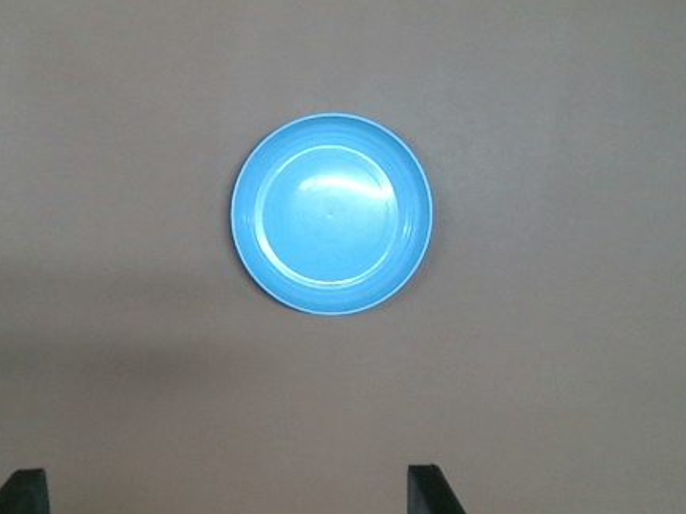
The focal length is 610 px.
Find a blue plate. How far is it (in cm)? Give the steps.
Position in the image: (331, 199)
Edge pixels: (232, 214), (432, 214)
Span in pixels = 432 - 232 = 200 px
Actual span ≈ 19.6 cm
Distance = focal length × actual span / span in pixels = 610 × 19.6 / 200 = 59.8 cm
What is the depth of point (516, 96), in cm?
60.8
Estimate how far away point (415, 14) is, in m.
0.603
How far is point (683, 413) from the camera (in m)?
0.632
